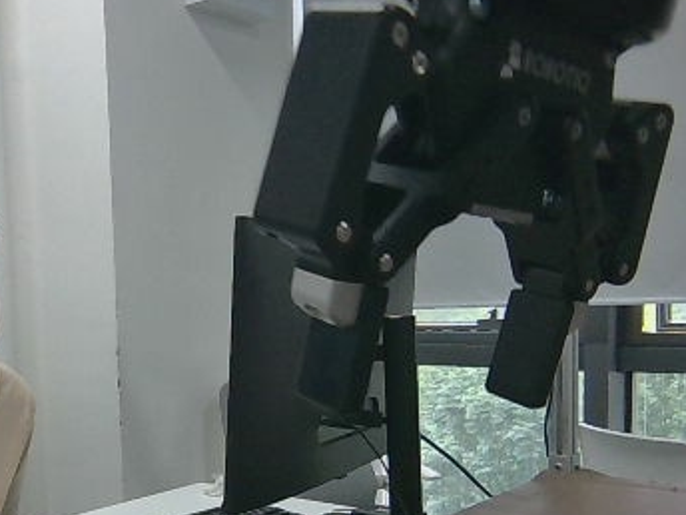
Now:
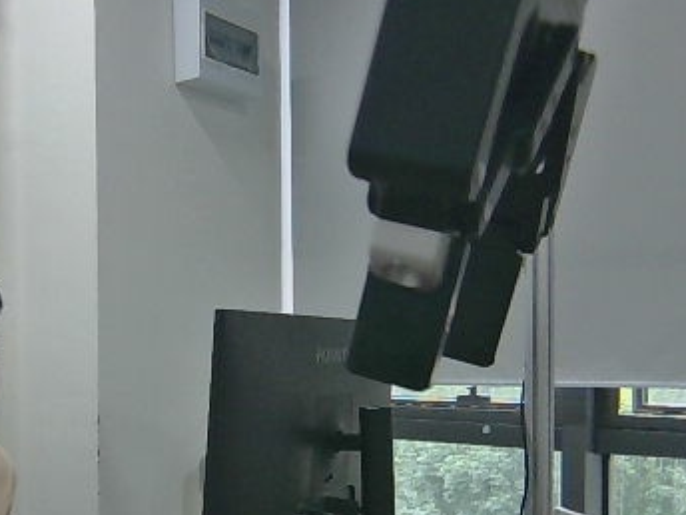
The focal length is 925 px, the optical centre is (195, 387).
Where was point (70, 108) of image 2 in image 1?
[79, 34]
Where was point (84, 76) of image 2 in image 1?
[92, 0]
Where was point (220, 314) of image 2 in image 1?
[239, 219]
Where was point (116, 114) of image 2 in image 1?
[126, 39]
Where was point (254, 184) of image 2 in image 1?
[268, 108]
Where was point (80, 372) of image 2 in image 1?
[98, 303]
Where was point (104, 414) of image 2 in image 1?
[123, 344]
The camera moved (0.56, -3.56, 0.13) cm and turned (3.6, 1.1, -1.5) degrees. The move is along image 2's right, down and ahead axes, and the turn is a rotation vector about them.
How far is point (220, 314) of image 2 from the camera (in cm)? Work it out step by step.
In image 1: (239, 219)
Lens distortion: small
Without the rotation = (239, 219) rotated by (-3.6, -1.1, 1.5) degrees = (224, 279)
Shift in y = 279 - 314 = -35 px
Pixels from centre = 279 - 387 = -108 px
Depth = (focal length × move down - pixels from centre × move ahead) / shift = (925 × (-3.56) - (-108) × 0.13) / (-35) = (-3293 - (-14.04)) / (-35) = -3278.96 / (-35) = 93.7 cm
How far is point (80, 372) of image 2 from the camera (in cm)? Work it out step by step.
In image 1: (98, 303)
Lens distortion: small
Without the rotation = (98, 303) rotated by (-3.6, -1.1, 1.5) degrees = (82, 358)
Shift in y = 358 - 372 = -14 px
Pixels from centre = 358 - 387 = -29 px
Depth = (focal length × move down - pixels from centre × move ahead) / shift = (925 × (-3.56) - (-29) × 0.13) / (-14) = (-3293 - (-3.77)) / (-14) = -3289.23 / (-14) = 234.9 cm
